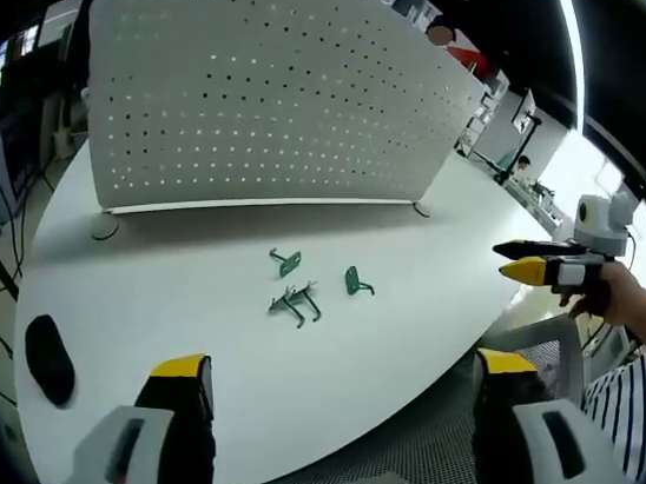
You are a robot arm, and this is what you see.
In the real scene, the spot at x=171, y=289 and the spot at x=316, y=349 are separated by 184 millimeters, point to point.
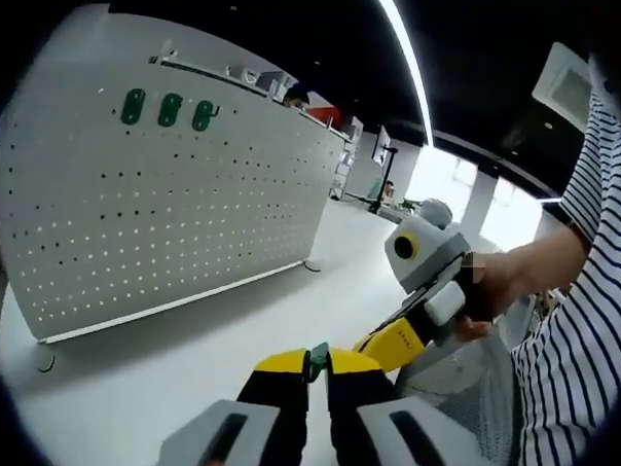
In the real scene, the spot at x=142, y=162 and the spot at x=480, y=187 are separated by 5933 millimeters, point to point.
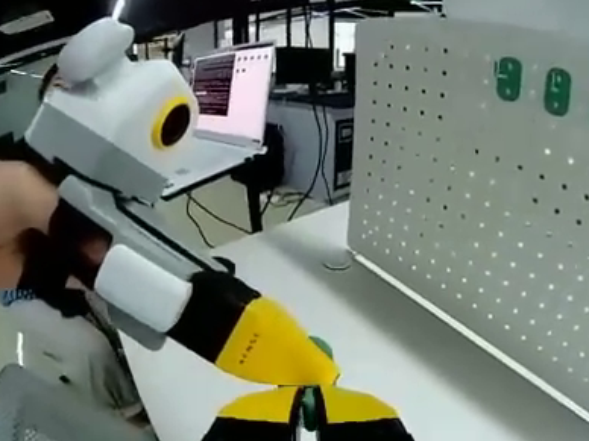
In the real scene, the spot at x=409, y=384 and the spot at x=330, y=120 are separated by 2102 millimeters, point to point.
